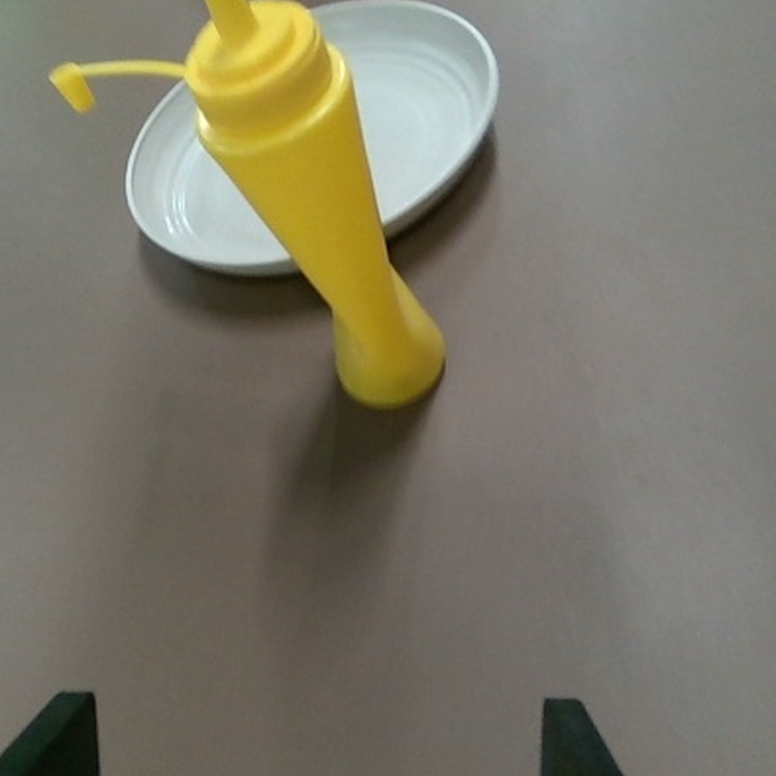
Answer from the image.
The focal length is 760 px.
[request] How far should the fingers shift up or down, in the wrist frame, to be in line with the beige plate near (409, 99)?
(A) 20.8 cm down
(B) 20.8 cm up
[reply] (B)
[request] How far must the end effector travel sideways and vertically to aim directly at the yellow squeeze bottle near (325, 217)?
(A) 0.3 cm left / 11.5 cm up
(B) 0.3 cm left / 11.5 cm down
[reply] (A)
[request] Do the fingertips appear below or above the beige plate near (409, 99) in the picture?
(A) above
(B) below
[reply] (B)
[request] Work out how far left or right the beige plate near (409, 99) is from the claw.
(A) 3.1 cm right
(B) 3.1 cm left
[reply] (A)
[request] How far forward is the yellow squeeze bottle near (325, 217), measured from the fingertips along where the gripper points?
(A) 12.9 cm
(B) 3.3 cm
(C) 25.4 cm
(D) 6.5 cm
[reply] (D)
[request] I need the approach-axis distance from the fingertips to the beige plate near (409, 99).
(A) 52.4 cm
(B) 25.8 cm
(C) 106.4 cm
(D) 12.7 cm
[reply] (B)
